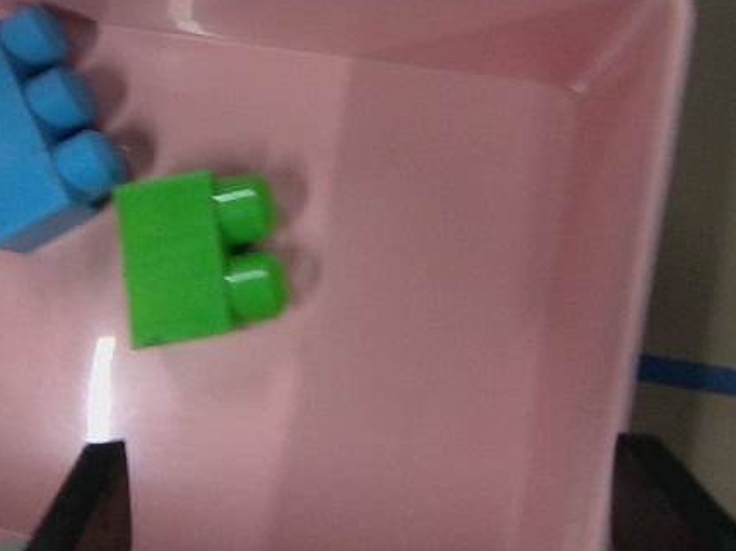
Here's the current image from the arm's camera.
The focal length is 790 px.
- How far away is the green brick at 192,285 from the hand's fingertips, in mm?
- 149 millimetres.
- Relative move from jaws to the blue brick at 14,115, in mm?
- Left: 131 millimetres; up: 62 millimetres; forward: 168 millimetres.
